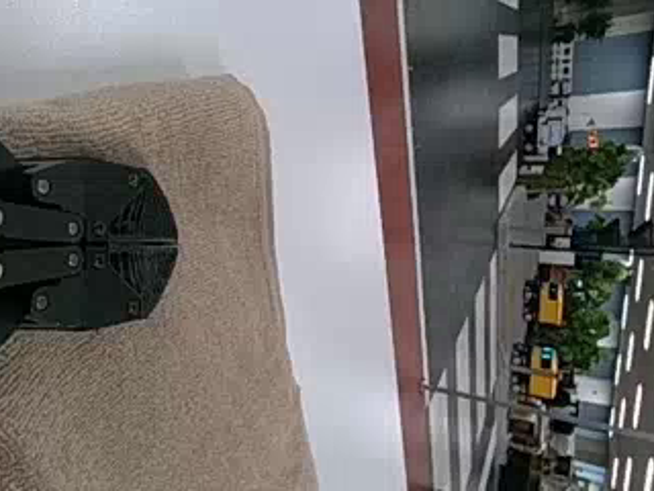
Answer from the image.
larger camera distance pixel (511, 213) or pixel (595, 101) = pixel (595, 101)
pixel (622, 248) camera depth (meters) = 5.81
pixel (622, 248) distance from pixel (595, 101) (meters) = 8.31
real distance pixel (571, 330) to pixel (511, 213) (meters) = 4.24
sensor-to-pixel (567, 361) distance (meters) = 9.17
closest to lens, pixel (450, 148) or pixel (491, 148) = pixel (450, 148)
